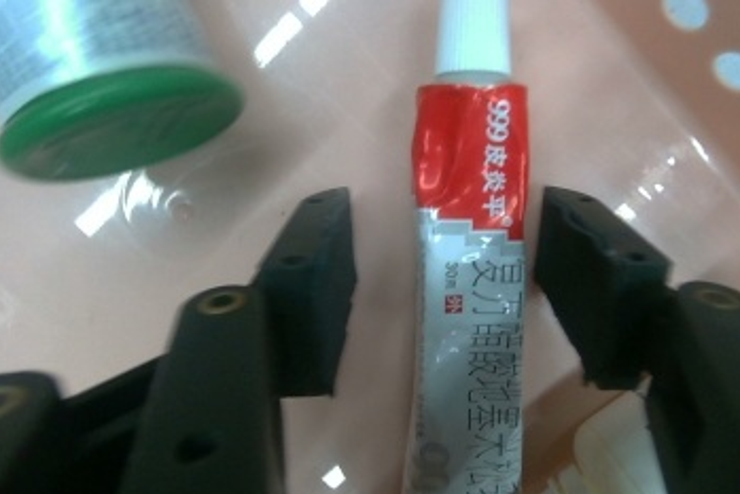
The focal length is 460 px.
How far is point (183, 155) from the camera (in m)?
0.10
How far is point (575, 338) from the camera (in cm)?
8.5
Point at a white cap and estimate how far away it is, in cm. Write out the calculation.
Position in the image: (473, 39)
Edge pixels: (439, 39), (509, 39)
Span in pixels = 509 − 439 = 70 px
Physical span ≈ 1.3 cm
Depth = focal length × physical span / span in pixels = 460 × 1.3 / 70 = 8.5 cm
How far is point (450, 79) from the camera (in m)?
0.09
